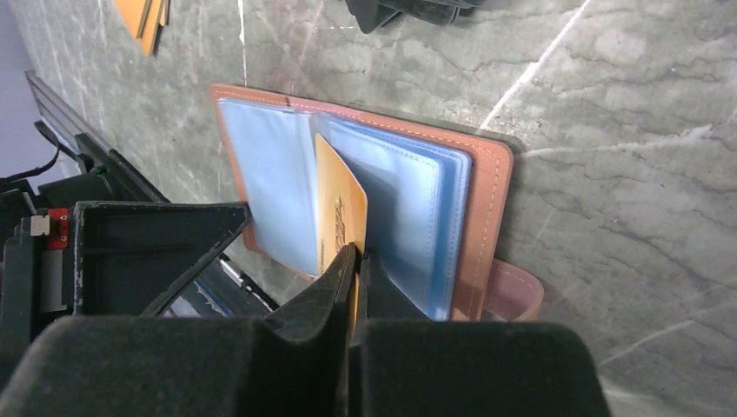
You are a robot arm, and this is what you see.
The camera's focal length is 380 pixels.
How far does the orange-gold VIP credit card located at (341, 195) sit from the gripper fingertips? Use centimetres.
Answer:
The distance from the fingertips to the orange-gold VIP credit card located at (341, 195) is 2.5 cm.
